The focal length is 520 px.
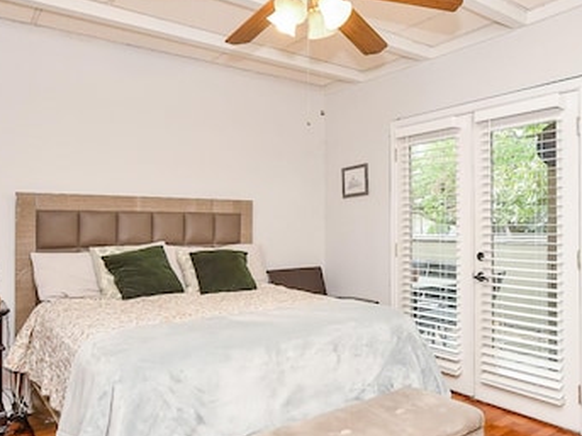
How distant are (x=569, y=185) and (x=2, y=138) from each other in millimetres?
3747

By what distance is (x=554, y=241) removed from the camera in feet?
10.0

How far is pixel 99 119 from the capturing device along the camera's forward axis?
13.7 feet

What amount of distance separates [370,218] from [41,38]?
2.82m

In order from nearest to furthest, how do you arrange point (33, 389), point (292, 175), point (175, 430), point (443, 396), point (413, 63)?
point (175, 430), point (443, 396), point (33, 389), point (413, 63), point (292, 175)

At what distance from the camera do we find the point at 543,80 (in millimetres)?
3124

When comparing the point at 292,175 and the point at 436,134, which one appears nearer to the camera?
the point at 436,134

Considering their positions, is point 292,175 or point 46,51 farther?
point 292,175

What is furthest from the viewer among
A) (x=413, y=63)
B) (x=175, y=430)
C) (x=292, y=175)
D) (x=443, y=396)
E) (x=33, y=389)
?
(x=292, y=175)

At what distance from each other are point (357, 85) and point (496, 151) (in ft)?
5.82

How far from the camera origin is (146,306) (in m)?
3.18

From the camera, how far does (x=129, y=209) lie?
425 cm

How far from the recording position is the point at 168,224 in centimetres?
436

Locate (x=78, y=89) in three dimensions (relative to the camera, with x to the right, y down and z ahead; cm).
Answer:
(-151, -95, 412)

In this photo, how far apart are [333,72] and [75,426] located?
11.1 ft

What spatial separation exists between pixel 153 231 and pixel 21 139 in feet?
3.51

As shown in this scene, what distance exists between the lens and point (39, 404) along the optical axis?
324 centimetres

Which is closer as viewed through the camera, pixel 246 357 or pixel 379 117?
pixel 246 357

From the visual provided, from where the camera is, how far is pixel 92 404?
2.04 meters

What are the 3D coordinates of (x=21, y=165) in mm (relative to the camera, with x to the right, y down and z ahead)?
(-1809, -365, 3951)

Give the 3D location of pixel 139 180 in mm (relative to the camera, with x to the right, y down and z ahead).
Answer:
(-1144, -295, 4339)

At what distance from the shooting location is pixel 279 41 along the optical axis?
13.3ft

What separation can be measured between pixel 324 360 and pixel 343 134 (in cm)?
298
